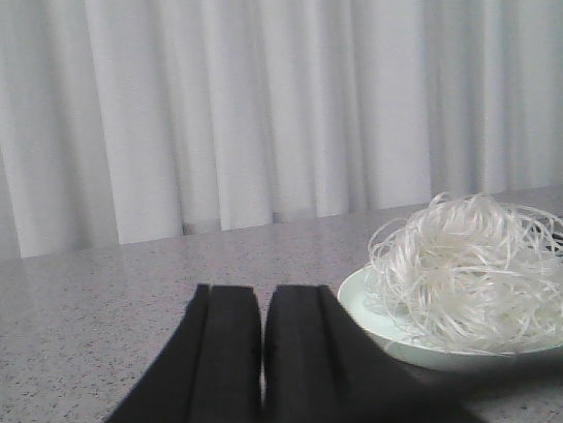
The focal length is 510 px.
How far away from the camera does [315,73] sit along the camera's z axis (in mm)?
711

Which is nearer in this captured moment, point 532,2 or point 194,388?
point 194,388

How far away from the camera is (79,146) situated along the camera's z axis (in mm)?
714

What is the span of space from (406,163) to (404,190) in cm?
4.1

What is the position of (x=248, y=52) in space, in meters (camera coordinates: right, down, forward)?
(-0.046, -0.222, 0.704)

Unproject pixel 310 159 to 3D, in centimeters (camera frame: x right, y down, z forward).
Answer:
(4.3, -7.7, 75.3)

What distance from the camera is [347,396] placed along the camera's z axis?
0.077 m

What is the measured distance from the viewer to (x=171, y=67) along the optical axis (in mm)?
704

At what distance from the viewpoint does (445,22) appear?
0.754m

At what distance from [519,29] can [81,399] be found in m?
0.760

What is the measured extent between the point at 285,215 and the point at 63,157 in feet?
1.092

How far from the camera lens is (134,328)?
1.436 ft

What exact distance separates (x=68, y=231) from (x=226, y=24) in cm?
36.8

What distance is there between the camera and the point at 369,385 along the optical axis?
0.254ft

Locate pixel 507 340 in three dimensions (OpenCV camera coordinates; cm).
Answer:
(13.0, 7.4, 29.9)

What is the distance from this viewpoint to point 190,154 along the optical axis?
741mm

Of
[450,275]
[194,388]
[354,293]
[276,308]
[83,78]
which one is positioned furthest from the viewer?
[83,78]

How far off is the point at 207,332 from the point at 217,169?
63.6 cm

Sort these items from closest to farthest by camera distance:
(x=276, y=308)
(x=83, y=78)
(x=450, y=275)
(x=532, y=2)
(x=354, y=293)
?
(x=276, y=308) < (x=450, y=275) < (x=354, y=293) < (x=83, y=78) < (x=532, y=2)

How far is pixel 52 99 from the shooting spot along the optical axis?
689 mm

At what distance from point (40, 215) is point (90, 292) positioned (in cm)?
22.7

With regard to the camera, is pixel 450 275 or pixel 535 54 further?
pixel 535 54
